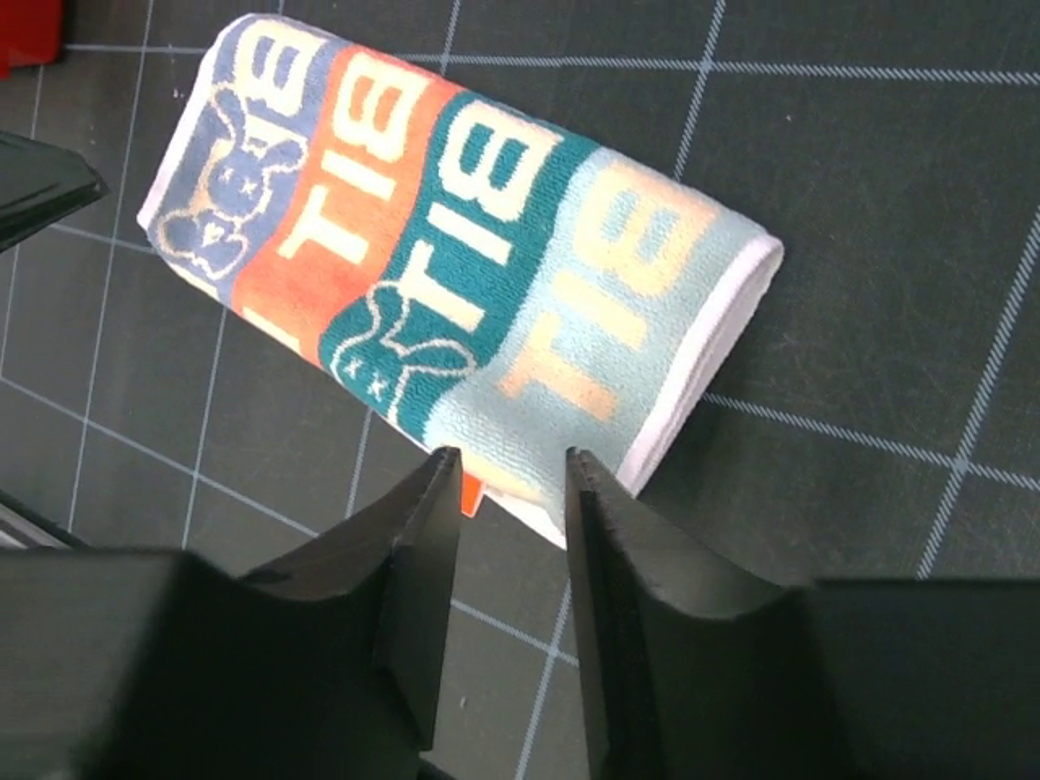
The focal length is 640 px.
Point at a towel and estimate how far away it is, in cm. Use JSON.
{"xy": [517, 291], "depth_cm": 22.6}
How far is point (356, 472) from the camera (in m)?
0.285
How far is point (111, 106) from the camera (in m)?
0.367
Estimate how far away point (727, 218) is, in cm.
18.8
